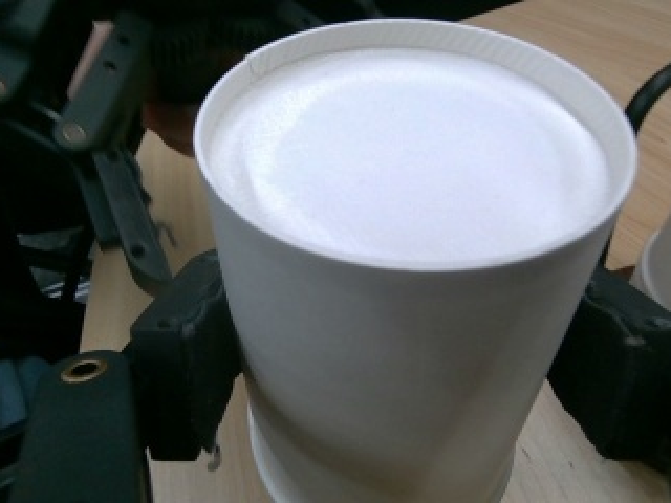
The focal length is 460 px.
Give me the depth of the spot at pixel (177,369). No need to be exact. 0.07 m.
Can you tell me which is farther away, the spot at pixel (101,156) or the spot at pixel (156,336)? The spot at pixel (101,156).
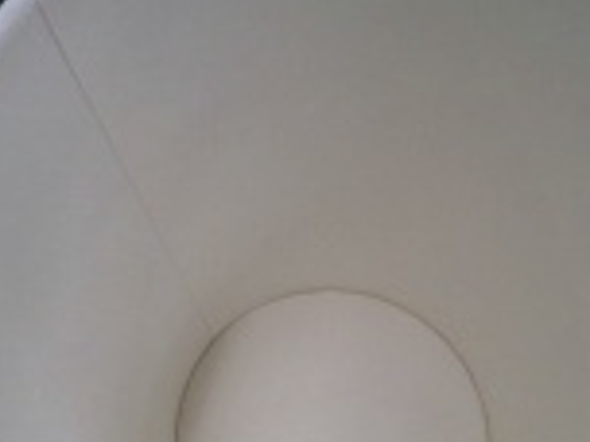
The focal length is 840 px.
Give me the depth of the spot at pixel (64,401). No need to be exact. 0.09 m.
Can you tell me which is farther away, the spot at pixel (157,48) or the spot at pixel (203,242)? The spot at pixel (203,242).
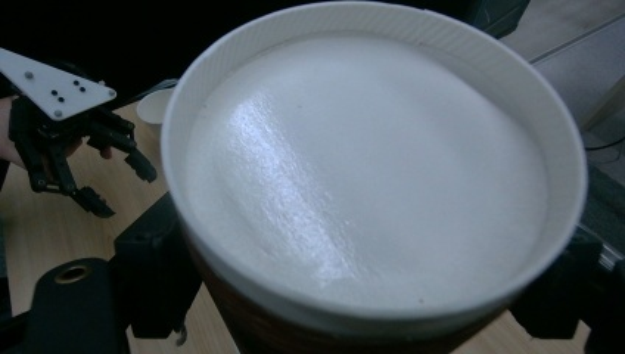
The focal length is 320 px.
Give me the depth of the spot at pixel (316,24). No need to be exact. 0.10 m.
Can you tell me which is farther away, the spot at pixel (98,137) or the spot at pixel (615,202)? The spot at pixel (615,202).
